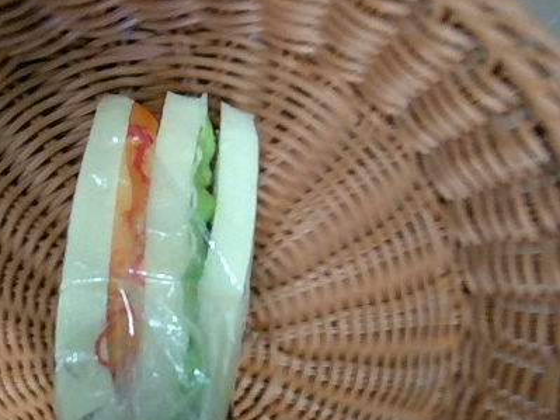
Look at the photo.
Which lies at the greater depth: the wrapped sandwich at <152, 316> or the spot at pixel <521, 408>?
spot at pixel <521, 408>
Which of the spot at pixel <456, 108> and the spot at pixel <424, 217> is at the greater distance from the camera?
spot at pixel <424, 217>
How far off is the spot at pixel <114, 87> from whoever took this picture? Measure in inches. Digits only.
7.5
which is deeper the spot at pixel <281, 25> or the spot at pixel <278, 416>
spot at pixel <278, 416>
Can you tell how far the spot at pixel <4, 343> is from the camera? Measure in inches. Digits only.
7.8
